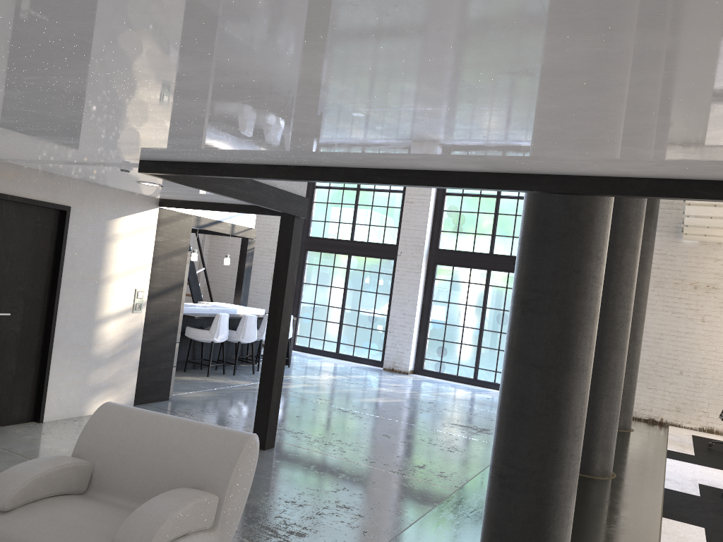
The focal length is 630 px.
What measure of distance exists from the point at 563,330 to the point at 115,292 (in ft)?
15.1

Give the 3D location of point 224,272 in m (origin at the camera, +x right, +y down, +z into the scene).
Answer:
(-3.12, -0.20, 14.31)

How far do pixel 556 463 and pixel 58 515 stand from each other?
8.61 ft

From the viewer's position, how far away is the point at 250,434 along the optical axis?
3.36 m

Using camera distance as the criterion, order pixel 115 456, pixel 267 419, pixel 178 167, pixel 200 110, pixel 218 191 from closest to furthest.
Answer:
1. pixel 200 110
2. pixel 115 456
3. pixel 178 167
4. pixel 218 191
5. pixel 267 419

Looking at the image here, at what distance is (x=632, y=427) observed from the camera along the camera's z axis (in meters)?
9.52

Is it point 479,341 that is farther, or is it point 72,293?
point 479,341

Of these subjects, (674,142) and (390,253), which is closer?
(674,142)

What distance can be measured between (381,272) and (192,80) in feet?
35.4

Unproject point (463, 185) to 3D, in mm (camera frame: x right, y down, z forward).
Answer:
(512, -475, 3140)

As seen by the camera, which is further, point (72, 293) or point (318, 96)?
point (72, 293)

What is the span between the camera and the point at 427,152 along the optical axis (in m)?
2.83

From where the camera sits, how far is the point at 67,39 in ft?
6.23

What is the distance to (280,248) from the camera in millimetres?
5865

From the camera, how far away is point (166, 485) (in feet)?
10.6

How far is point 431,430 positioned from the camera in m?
7.56

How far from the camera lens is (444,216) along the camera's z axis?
12344 millimetres

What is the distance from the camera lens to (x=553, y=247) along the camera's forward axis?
3643mm

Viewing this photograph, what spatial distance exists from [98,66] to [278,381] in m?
4.10

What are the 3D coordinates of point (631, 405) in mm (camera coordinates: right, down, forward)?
(3957, 1829, 9173)

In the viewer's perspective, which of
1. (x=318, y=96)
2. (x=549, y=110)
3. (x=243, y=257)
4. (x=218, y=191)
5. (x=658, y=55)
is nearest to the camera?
(x=658, y=55)

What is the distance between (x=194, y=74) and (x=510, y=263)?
1012cm

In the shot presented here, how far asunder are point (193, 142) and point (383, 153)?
3.45 feet
